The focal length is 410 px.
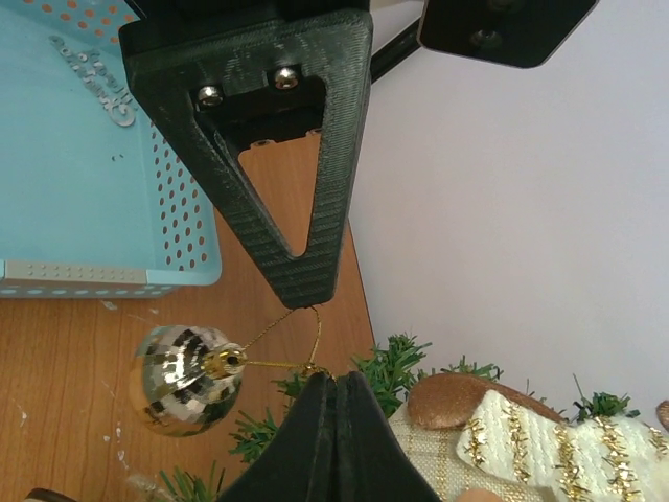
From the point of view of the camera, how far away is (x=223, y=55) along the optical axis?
4.05 inches

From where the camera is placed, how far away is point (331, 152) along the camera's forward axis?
11.0 cm

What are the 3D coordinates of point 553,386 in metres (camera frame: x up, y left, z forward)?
(-0.159, -0.255, 0.470)

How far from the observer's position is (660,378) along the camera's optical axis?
41.2 cm

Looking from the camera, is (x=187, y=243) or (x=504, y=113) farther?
(x=504, y=113)

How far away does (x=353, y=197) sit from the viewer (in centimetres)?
73.1

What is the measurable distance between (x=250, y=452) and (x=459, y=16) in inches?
7.27

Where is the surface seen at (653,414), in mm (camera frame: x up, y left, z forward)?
(-167, -324, 409)

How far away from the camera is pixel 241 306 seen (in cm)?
44.2

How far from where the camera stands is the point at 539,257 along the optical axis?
0.509 m

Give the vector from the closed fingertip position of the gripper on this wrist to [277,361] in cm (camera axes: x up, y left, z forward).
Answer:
(-9.1, 6.4, 35.5)

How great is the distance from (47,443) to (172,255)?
162 millimetres

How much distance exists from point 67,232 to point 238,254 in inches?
7.04

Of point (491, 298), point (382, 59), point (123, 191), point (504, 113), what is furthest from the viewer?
point (382, 59)

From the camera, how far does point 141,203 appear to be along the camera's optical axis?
1.283 ft

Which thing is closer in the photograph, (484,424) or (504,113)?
(484,424)

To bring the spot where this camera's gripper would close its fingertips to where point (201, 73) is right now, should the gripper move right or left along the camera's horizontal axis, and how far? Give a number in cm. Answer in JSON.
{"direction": "left", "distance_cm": 3.5}

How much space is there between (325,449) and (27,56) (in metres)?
0.447

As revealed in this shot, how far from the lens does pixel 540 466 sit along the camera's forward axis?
10.9cm

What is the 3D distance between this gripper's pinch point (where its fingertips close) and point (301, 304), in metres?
0.031

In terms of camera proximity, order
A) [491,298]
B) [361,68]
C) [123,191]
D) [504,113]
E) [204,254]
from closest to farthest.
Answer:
[361,68] → [204,254] → [123,191] → [491,298] → [504,113]

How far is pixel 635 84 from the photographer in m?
0.480

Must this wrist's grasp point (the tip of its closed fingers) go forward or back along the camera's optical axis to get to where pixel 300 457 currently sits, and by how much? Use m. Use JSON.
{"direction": "back", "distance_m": 0.037}

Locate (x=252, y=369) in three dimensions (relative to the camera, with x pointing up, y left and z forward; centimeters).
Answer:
(-12.4, 8.4, 42.0)

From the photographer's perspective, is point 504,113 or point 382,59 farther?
point 382,59

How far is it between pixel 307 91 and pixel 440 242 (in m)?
0.517

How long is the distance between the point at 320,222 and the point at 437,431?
0.076 m
